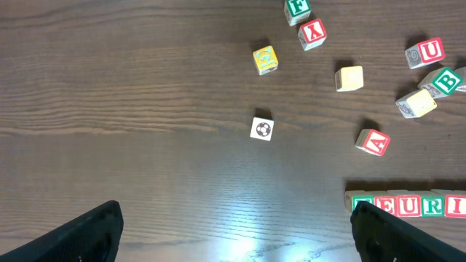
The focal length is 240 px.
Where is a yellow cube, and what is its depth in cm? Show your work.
Pixel: (348, 76)
Edges: (348, 67), (350, 90)
Size in the image = √((350 - 348)² + (90 - 67)²) = 23 px
True size ≈ 3.4 cm
Depth = focal length · true size / size in the image = 240 · 3.4 / 23 = 35.5 cm
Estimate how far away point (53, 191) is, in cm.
42.7
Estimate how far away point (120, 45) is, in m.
0.411
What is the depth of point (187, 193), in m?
0.397
